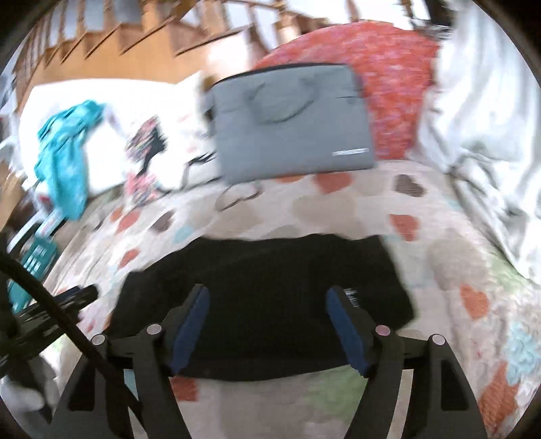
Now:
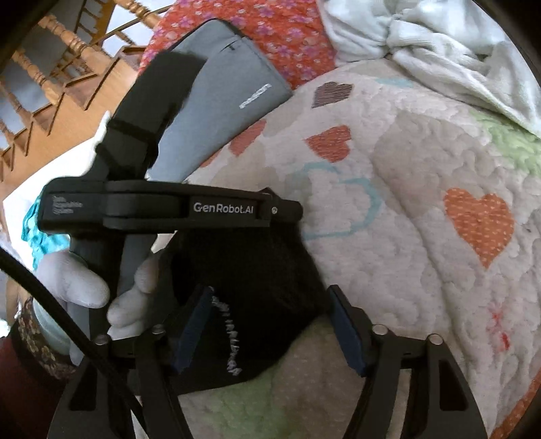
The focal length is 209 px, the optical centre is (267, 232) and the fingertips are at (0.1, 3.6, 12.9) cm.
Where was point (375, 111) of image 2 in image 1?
[435, 218]
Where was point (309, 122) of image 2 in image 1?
[390, 202]
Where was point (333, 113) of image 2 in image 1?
[409, 204]
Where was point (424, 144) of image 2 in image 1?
[458, 253]
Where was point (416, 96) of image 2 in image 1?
[462, 221]
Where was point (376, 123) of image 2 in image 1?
[435, 227]
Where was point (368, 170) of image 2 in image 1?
[424, 255]
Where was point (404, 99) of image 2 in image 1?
[455, 220]
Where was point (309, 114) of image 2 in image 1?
[391, 195]
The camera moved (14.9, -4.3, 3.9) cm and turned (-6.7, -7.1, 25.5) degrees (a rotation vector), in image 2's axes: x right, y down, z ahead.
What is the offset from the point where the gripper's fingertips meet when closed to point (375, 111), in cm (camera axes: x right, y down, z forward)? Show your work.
Same point in image 1: (435, 218)
Lens distortion: too large to triangulate
Estimated depth ≈ 17.9 cm
Right of the camera ≈ 11.9 cm
Down from the camera ≈ -13.4 cm
From the fingertips = (right, down, depth) - fingertips = (11.9, -13.4, 17.9) - (0.1, 3.6, 12.9) = (11.8, -17.0, 5.0) cm
Between the fingers? no
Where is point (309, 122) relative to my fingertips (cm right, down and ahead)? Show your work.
Same point in image 1: (390, 202)
Lens distortion: too large to triangulate
Estimated depth ≈ 24.4 cm
Right of the camera ≈ 5.5 cm
Down from the camera ≈ -14.5 cm
From the fingertips = (right, down, depth) - fingertips = (5.5, -14.5, 24.4) - (0.1, 3.6, 12.9) = (5.4, -18.1, 11.5) cm
Between the fingers? no
